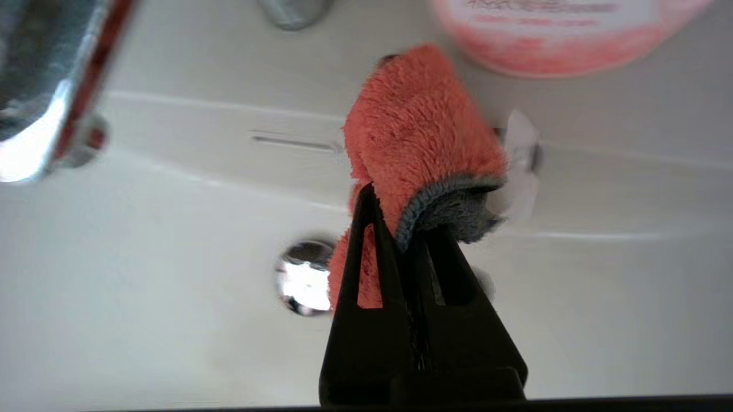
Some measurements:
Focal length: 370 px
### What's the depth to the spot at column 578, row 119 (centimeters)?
19.0 cm.

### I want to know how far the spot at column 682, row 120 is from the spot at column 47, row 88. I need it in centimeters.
26.3 cm.

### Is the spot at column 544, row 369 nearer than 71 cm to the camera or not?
Yes.

